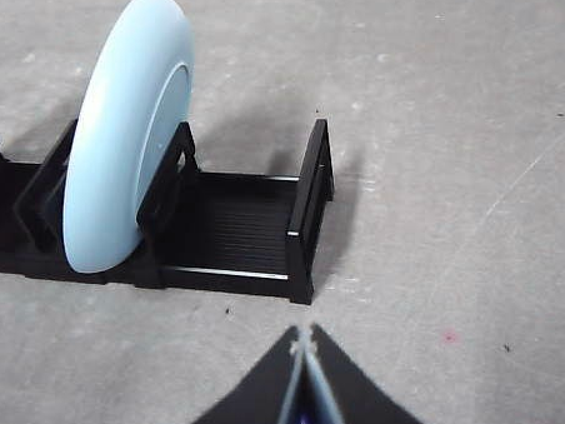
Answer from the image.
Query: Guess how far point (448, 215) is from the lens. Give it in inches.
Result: Point (448, 215) sits about 17.7in away.
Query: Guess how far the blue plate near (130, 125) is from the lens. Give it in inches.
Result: The blue plate near (130, 125) sits about 12.6in away.
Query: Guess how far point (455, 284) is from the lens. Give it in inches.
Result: Point (455, 284) sits about 16.0in away.
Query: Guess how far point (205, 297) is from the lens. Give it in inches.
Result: Point (205, 297) sits about 16.9in away.
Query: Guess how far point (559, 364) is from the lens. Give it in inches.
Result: Point (559, 364) sits about 13.9in away.
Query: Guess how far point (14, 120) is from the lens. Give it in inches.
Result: Point (14, 120) sits about 24.6in away.
